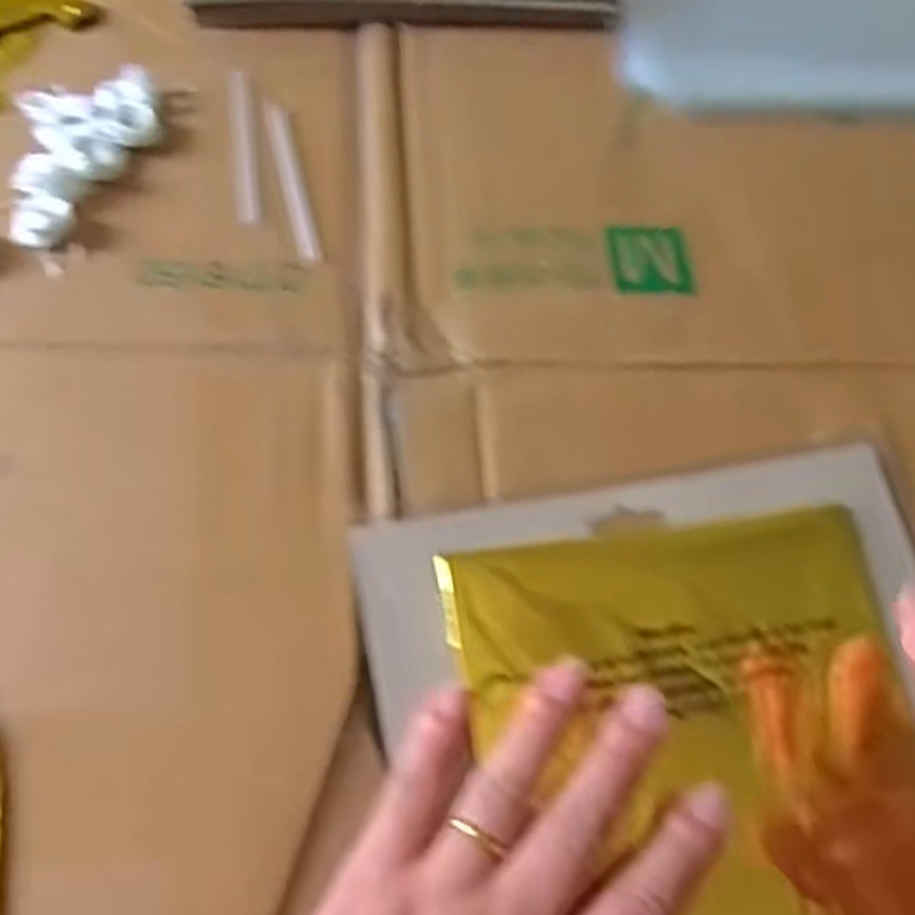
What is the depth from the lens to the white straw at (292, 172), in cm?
43.8
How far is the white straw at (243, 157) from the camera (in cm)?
44.1
